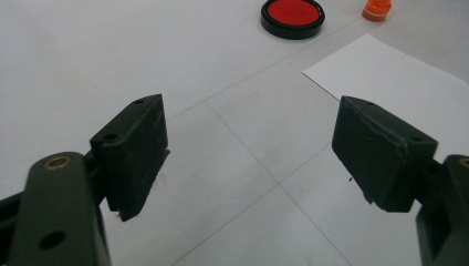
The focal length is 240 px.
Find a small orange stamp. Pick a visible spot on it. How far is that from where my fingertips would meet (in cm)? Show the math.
Where the fingertips would meet: at (245, 122), depth: about 10.8 cm
Small orange stamp: at (377, 10), depth: about 26.5 cm
Forward = object depth - fingertip depth = 26.5 - 10.8 = 15.7 cm
Right of the fingertips: about 15.5 cm
Down from the fingertips: about -13.2 cm
Straight-line distance = sqrt(forward^2 + right^2 + down^2) = sqrt(15.7^2 + 15.5^2 + (-13.2)^2) = 25.7 cm
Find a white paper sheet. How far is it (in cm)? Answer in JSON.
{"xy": [399, 78], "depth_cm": 22.3}
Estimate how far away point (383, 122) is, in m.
0.082
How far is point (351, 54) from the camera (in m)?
0.241
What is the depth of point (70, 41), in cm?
24.7
